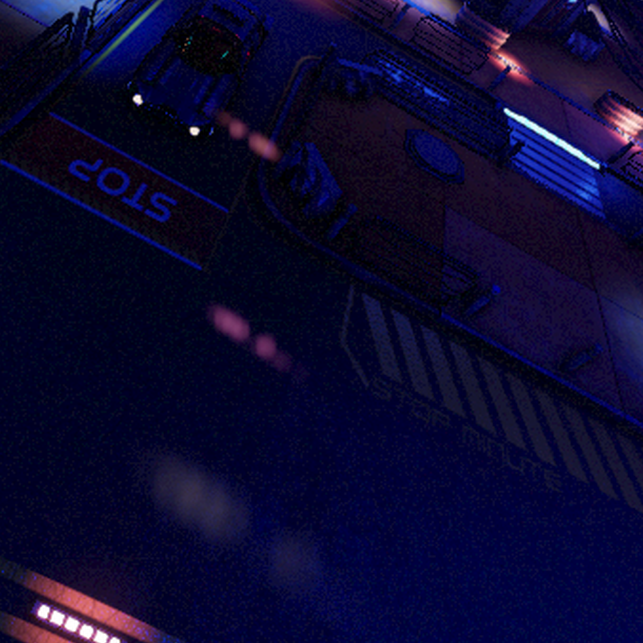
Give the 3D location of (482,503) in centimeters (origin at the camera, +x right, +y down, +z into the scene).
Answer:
(277, 309, 1195)

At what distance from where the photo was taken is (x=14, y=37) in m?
11.5

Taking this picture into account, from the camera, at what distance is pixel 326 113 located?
15986mm

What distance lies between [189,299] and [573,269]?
1186 cm

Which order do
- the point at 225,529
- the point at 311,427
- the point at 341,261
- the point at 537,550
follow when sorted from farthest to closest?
the point at 341,261 > the point at 537,550 > the point at 311,427 > the point at 225,529

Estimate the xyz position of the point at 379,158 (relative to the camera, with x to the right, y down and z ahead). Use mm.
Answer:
(1520, -4413, 16073)

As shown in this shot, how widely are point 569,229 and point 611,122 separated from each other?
10788mm

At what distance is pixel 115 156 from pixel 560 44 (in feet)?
87.7

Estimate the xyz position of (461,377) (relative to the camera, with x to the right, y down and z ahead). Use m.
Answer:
(2.82, 1.04, 13.44)

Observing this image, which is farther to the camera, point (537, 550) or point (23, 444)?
point (537, 550)

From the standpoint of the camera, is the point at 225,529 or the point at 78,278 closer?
the point at 225,529

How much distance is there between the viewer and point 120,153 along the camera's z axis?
11668mm

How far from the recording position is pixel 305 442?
10579 millimetres

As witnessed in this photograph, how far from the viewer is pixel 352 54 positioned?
1911 centimetres

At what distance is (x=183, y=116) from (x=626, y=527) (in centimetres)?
1207

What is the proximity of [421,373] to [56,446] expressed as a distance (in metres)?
7.22

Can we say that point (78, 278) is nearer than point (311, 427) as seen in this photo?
Yes

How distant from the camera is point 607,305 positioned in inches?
700

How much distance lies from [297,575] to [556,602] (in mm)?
4925

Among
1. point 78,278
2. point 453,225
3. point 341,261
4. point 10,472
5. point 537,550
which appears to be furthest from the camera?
point 453,225

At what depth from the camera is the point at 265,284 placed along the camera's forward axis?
11908 millimetres

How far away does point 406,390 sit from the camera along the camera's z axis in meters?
12.4

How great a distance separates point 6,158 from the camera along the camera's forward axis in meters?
10.2
